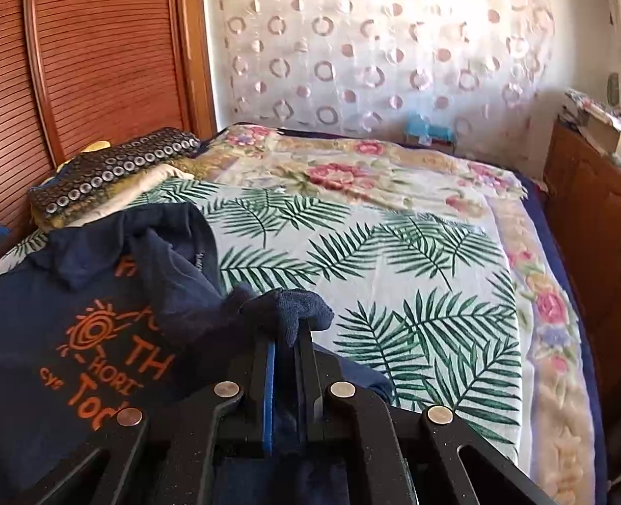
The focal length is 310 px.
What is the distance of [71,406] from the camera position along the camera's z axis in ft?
0.570

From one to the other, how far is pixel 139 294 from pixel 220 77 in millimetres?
2238

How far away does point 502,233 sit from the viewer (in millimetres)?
841

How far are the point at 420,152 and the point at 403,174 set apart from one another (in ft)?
0.773

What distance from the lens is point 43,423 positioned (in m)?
0.156

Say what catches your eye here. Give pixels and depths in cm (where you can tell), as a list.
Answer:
- cluttered wooden cabinet [616,232]
- bedspread [386,258]: 32.7 cm
- T-shirt [29,308]: 24.7 cm

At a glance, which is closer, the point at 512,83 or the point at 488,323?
the point at 488,323

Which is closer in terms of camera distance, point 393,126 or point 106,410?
point 106,410

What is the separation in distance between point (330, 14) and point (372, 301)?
1971 millimetres

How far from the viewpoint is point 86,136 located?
2.689 ft

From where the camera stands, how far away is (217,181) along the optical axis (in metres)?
1.061

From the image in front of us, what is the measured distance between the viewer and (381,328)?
266 millimetres

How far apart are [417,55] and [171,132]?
169.7 cm

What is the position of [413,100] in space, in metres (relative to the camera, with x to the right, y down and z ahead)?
(0.658, -0.934, 1.737)

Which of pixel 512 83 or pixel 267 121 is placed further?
pixel 267 121

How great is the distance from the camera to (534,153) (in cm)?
157.4

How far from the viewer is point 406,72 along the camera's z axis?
5.400 feet

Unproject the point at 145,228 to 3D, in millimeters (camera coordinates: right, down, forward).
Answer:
(-186, -28, 325)
